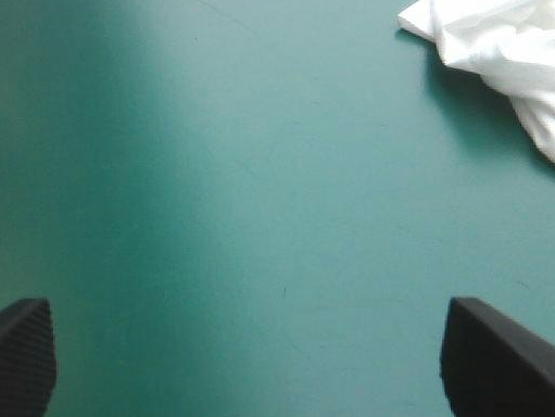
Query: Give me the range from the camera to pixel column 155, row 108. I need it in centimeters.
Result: Close to 35.0 cm.
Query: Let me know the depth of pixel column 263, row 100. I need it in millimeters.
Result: About 348 mm.
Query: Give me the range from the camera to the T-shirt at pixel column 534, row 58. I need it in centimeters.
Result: Depth: 31.4 cm.
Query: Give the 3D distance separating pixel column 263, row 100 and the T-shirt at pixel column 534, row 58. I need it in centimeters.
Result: Straight line: 15.9 cm.
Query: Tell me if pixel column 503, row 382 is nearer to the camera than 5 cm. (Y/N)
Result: N
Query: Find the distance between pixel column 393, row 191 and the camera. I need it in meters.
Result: About 0.300 m from the camera.
